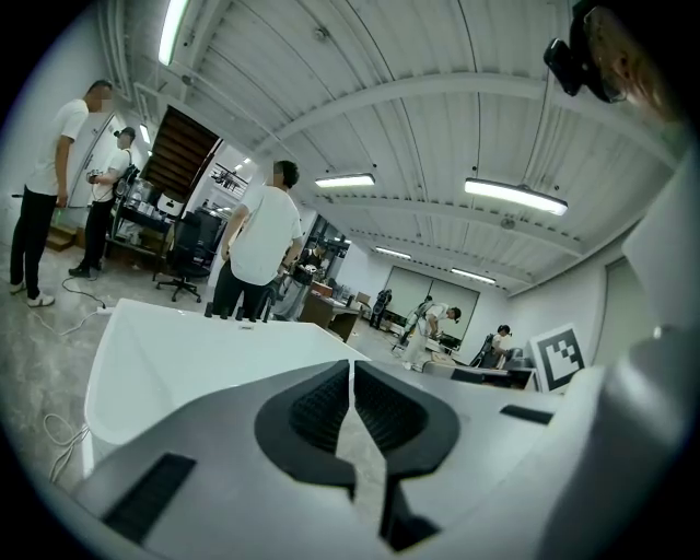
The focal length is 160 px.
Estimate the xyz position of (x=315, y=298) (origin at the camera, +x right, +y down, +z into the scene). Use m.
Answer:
(-0.453, 0.236, 2.198)

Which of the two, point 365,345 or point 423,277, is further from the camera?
point 423,277

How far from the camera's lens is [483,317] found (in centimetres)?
454.2

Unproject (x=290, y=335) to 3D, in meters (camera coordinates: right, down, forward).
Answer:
(-0.450, 0.420, 1.196)

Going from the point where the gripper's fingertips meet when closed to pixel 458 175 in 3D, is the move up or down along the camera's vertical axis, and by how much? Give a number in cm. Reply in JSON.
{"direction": "up", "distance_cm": 142.8}

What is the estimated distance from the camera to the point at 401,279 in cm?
556.2

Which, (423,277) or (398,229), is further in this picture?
(423,277)

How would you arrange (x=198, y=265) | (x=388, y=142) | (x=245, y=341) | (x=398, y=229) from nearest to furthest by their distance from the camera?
1. (x=245, y=341)
2. (x=388, y=142)
3. (x=198, y=265)
4. (x=398, y=229)

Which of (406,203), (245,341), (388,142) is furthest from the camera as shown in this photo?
(406,203)

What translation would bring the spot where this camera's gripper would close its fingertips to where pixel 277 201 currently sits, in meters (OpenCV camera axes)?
(-0.508, -0.604, 0.927)

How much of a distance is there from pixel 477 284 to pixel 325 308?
534.5 cm

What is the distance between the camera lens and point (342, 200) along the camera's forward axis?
3.531 m

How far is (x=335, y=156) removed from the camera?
2.344m

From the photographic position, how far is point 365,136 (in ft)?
5.688

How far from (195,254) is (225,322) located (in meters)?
2.933

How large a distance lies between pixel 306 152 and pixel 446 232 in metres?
3.192

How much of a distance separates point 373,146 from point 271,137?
167.4 centimetres

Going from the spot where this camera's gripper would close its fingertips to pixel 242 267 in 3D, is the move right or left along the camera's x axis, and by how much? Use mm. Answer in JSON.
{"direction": "left", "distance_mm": 739}

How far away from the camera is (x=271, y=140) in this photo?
207.0 cm

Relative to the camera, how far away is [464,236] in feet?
9.828

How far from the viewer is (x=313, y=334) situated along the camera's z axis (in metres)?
1.432

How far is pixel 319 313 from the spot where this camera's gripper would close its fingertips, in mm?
2079

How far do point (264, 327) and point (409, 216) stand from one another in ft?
11.053

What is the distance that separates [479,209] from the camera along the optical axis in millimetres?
2076

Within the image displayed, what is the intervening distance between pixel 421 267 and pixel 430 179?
12.070 ft

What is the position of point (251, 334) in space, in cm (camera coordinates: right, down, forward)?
(-61.6, 33.7, 92.6)
